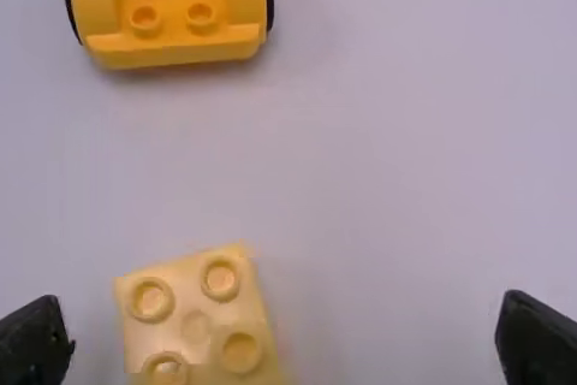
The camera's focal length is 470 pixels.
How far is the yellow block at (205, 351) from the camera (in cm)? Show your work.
Physical size ≈ 3.3 cm
Endpoints: (126, 371), (270, 335)
Apparent size = √((270 - 126)² + (371 - 335)²) = 148 px
Distance = focal length × physical size / apparent size = 470 × 3.3 / 148 = 10.5 cm
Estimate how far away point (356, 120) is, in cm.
15.6
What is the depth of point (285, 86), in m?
0.159
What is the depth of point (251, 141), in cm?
14.9
